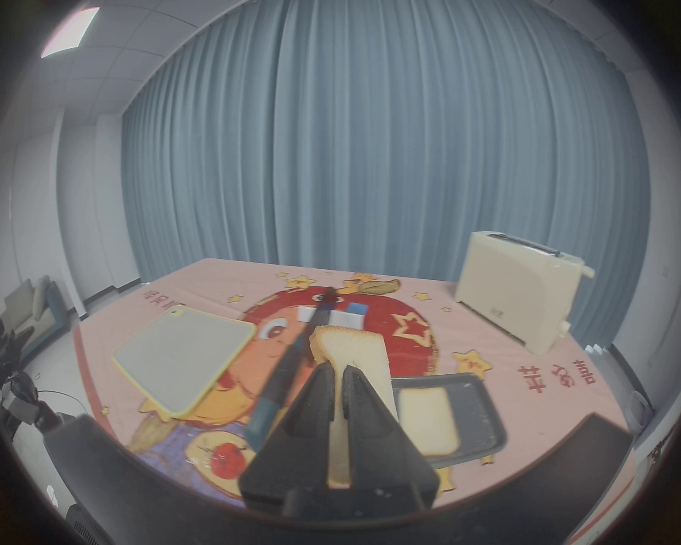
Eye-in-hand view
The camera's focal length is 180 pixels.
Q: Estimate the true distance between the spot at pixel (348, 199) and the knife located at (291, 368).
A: Roughly 90.2 cm.
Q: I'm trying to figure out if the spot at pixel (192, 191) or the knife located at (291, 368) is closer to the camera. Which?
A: The knife located at (291, 368).
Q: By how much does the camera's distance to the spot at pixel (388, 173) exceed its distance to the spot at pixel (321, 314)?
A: Roughly 57.1 cm.
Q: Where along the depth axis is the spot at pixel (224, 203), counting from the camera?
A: Roughly 114.5 cm.
